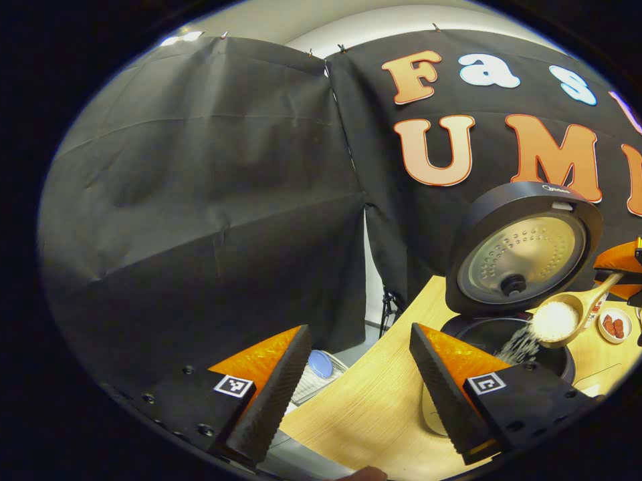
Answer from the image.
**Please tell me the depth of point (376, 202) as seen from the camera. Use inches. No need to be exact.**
Roughly 41 inches

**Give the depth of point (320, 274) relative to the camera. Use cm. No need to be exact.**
Roughly 88 centimetres

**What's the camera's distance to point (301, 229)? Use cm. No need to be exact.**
Roughly 76 centimetres

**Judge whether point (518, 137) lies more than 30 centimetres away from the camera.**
Yes

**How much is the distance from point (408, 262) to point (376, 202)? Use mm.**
Roughly 393 millimetres

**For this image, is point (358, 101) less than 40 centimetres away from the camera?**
No

